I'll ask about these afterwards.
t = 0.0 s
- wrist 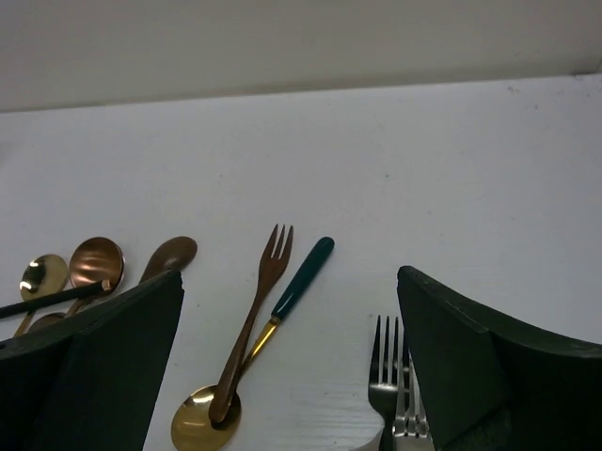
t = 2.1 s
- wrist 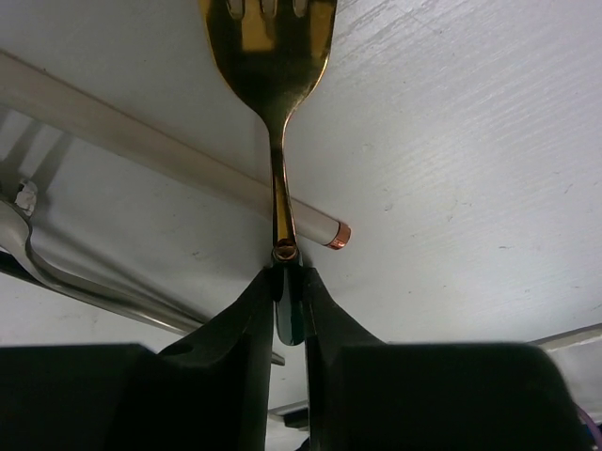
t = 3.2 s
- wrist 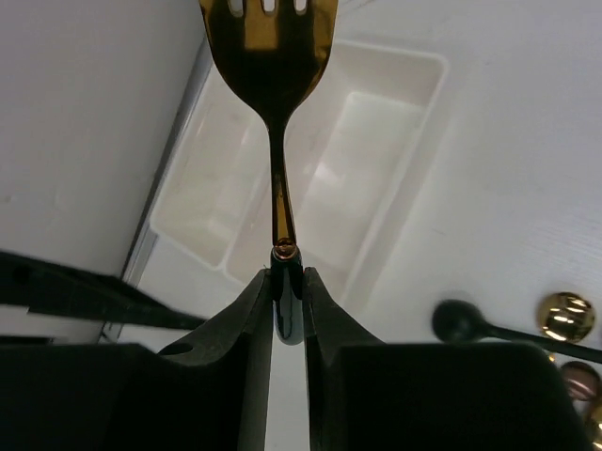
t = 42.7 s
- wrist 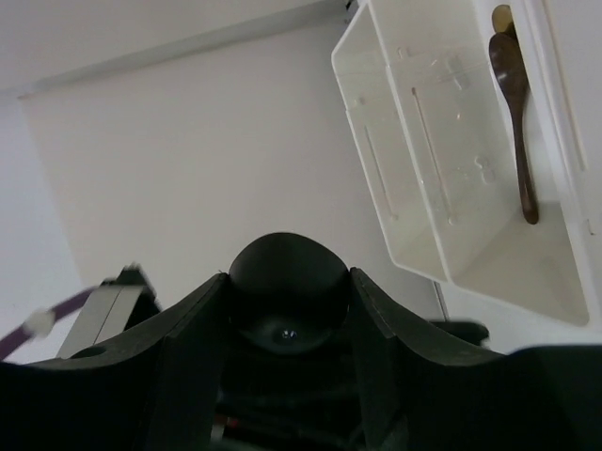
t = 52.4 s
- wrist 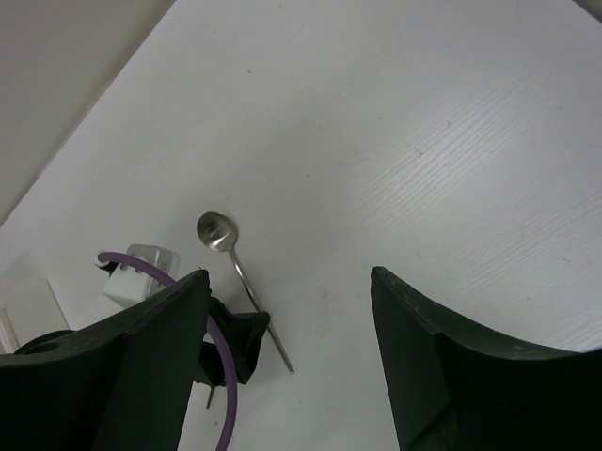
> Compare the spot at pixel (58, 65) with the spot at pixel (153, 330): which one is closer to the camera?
The spot at pixel (153, 330)
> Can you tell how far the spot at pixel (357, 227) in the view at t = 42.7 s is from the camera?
68 centimeters
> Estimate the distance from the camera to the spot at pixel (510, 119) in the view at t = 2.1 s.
10 centimeters
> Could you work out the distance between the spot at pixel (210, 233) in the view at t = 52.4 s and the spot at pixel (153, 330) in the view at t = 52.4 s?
36 centimeters
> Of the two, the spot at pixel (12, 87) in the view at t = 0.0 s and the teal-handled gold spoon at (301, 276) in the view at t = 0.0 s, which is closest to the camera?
The teal-handled gold spoon at (301, 276) in the view at t = 0.0 s
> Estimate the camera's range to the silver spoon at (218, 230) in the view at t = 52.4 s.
44 centimeters
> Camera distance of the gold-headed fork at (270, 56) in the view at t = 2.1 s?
8 centimeters
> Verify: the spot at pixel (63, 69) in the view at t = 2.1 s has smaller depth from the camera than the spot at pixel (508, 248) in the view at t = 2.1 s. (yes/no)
Yes
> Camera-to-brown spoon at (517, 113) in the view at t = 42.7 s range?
30 centimeters
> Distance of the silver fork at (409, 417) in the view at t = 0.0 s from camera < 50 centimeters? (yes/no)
Yes
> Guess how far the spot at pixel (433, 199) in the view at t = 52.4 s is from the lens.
36 centimeters
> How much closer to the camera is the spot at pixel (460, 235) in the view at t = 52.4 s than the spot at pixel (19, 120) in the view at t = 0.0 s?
19 centimeters
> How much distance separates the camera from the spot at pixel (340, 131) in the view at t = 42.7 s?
67 centimeters
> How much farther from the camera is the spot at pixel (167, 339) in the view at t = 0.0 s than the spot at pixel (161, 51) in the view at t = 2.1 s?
5 centimeters
